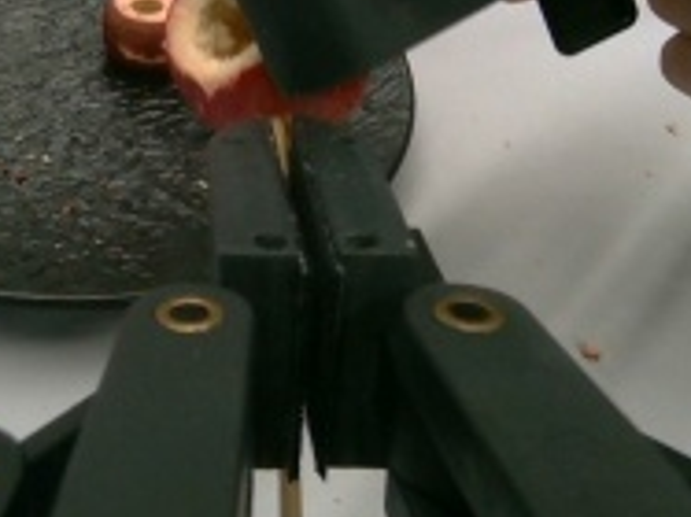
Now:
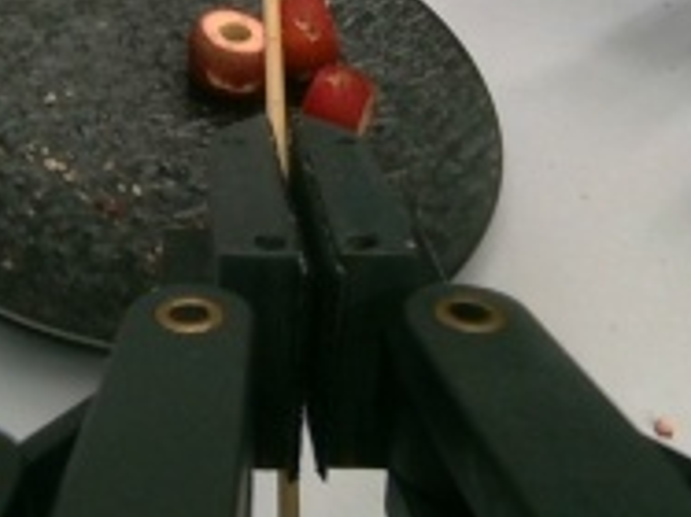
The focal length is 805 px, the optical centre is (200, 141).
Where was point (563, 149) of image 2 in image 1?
[485, 103]
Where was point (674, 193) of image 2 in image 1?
[597, 136]
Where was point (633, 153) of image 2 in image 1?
[556, 102]
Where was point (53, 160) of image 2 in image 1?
out of view
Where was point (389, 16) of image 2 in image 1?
out of view
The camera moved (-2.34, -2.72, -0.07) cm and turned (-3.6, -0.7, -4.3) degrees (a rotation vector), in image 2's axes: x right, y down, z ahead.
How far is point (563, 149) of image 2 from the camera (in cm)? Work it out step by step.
Match in image 1: (485, 103)
Lens distortion: small
Corrected for the turn = (485, 103) rotated by (3.6, 0.7, 4.3) degrees = (501, 74)
Disparity in y = 74 - 149 = -75 px
Pixels from centre = 74 - 141 = -67 px
Depth = (focal length * move down - pixels from centre * move ahead) / disparity = (805 * (-2.72) - (-67) * (-0.07)) / (-75) = (-2189.6 - 4.69) / (-75) = -2194.29 / (-75) = 29.3 cm
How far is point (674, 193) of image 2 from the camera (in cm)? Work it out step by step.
Match in image 1: (597, 136)
Lens distortion: small
Corrected for the turn = (597, 136) rotated by (3.6, 0.7, 4.3) degrees = (611, 116)
Disparity in y = 116 - 193 = -77 px
Pixels from centre = 116 - 141 = -25 px
Depth = (focal length * move down - pixels from centre * move ahead) / disparity = (805 * (-2.72) - (-25) * (-0.07)) / (-77) = (-2189.6 - 1.75) / (-77) = -2191.35 / (-77) = 28.5 cm
